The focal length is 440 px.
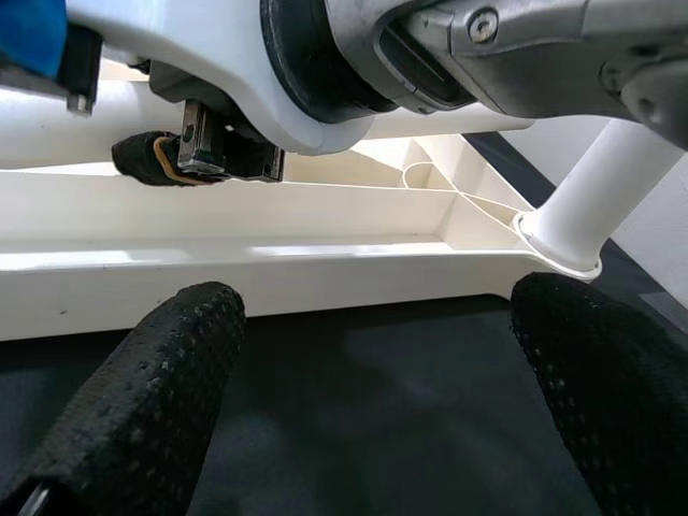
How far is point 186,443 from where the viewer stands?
0.068 meters

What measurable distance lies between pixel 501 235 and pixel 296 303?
14.6cm

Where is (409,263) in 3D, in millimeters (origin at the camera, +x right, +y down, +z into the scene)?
(28, 4, 211)

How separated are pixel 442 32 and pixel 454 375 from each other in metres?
0.173

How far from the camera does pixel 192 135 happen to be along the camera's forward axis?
0.400 ft

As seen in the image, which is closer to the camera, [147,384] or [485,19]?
[147,384]

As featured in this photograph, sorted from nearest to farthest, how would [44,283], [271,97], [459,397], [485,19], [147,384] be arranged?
[147,384], [485,19], [271,97], [44,283], [459,397]

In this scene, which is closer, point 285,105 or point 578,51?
point 578,51

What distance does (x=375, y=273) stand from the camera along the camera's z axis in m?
0.208

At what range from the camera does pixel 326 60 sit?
105 mm

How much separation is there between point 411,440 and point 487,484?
0.037 meters

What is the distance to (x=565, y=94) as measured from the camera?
0.295ft

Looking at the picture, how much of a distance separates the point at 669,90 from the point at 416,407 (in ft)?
0.524

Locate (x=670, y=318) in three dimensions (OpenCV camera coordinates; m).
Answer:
(0.239, 0.047, 0.325)

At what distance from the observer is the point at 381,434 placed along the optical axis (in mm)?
183

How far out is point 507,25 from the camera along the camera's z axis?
3.22 inches

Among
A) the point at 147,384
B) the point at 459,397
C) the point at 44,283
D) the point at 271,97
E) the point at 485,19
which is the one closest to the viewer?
the point at 147,384

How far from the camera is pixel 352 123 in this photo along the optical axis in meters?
0.133

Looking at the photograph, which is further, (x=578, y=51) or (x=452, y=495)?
(x=452, y=495)

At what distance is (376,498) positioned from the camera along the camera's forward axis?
0.535 feet

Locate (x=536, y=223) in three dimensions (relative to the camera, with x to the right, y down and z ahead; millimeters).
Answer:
(118, -21, 277)

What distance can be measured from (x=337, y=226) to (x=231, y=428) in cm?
12.5

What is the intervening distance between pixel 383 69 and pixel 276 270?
0.101m
